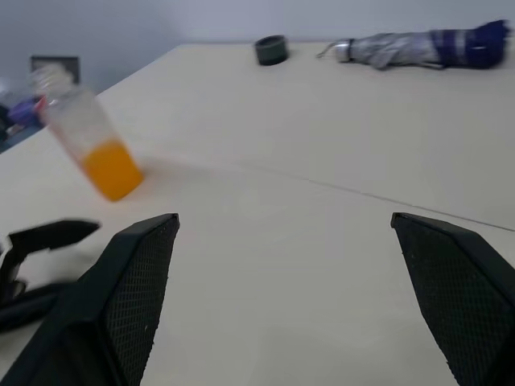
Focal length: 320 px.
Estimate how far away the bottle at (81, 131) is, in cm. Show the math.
True span ~ 6.2 cm
Edges: (63, 146), (105, 113)
Apparent span = sqrt((105 - 63)**2 + (146 - 113)**2) = 53 px
Depth = focal length * true span / apparent span = 320 * 6.2 / 53 = 37.4 cm
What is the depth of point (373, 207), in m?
0.296
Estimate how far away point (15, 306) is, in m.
0.271
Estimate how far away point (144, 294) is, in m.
0.072
